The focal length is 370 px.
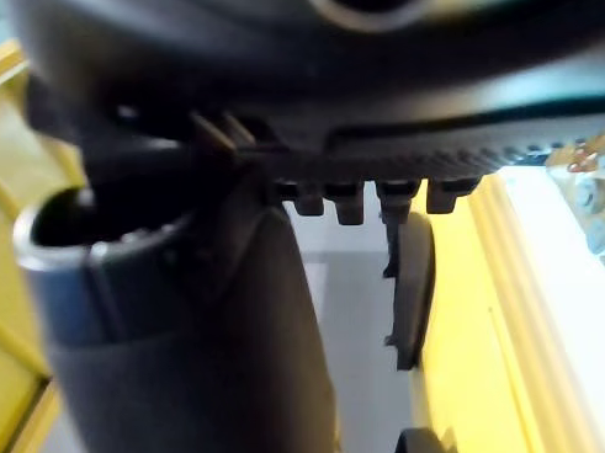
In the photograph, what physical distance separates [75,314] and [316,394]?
41 millimetres

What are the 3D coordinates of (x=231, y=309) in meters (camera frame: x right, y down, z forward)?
(-0.010, 0.012, 0.053)

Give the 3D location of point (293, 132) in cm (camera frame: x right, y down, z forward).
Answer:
(-0.1, -1.5, 6.3)

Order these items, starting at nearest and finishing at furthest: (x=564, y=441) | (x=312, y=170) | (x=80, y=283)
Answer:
(x=80, y=283), (x=312, y=170), (x=564, y=441)

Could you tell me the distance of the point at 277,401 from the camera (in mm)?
60

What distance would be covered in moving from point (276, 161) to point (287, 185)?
3.3 cm

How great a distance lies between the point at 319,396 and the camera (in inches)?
2.71

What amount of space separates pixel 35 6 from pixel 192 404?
57 millimetres

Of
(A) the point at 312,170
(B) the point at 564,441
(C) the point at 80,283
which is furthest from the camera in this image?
(B) the point at 564,441

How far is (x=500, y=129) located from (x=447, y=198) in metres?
0.069

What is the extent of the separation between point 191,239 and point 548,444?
0.656 feet

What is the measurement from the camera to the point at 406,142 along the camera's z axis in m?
0.065

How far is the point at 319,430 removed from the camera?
0.225 feet

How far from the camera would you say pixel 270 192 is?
0.234 feet

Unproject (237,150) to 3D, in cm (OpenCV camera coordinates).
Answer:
(-1.1, -1.3, 6.6)

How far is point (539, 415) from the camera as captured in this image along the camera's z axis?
0.170m

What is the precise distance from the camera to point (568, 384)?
0.589 feet

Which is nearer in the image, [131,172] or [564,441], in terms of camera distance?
[131,172]

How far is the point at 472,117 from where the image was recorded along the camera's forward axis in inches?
2.25

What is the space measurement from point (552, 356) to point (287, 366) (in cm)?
19.8

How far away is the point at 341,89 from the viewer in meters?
0.054

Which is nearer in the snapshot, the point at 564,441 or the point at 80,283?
the point at 80,283

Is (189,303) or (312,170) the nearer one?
(189,303)
